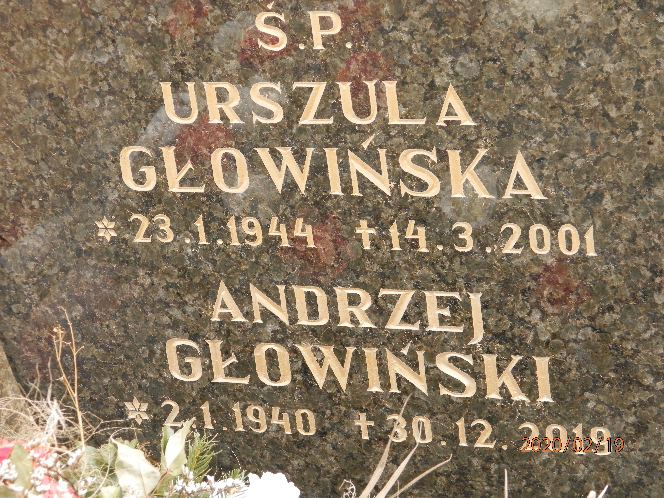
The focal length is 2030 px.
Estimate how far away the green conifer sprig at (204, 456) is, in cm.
213.0
